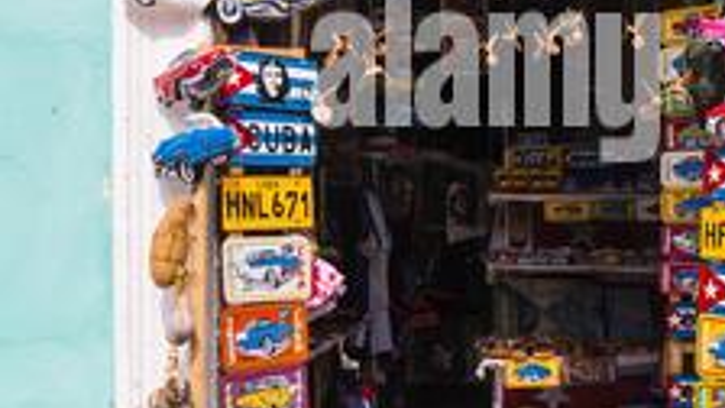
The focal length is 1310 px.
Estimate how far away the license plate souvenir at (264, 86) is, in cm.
518.4
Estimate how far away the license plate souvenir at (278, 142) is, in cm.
520.7
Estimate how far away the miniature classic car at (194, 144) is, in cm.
483.2
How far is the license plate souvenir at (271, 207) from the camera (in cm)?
517.6
